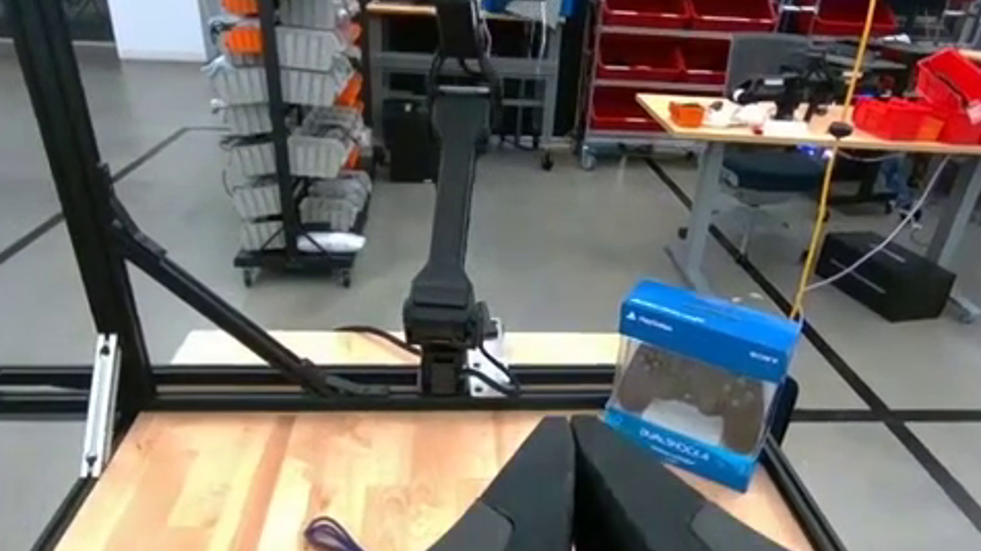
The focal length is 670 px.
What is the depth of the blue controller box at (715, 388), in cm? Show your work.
Physical size ≈ 15.6 cm
Opposite edges: (619, 357), (768, 406)
Apparent size = sqrt((768 - 619)^2 + (406 - 357)^2) = 157 px
Distance = focal length * physical size / apparent size = 670 * 15.6 / 157 = 66.6 cm
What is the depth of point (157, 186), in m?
3.487
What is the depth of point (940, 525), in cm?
169.8
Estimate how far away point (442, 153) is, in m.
0.783
